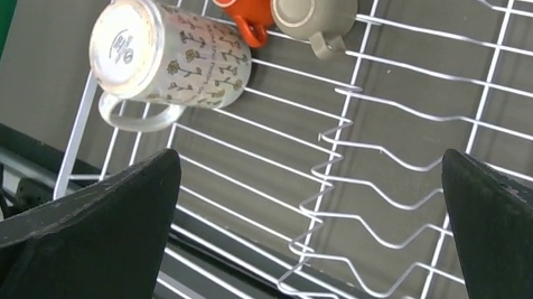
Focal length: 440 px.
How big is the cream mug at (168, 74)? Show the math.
True size: about 13.4 cm
Edge pixels: (90, 47), (236, 99)
Size in the image = sqrt((236 - 90)^2 + (99 - 47)^2) = 155 px
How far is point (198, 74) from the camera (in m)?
0.375
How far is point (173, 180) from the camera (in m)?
0.141
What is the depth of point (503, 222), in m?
0.101
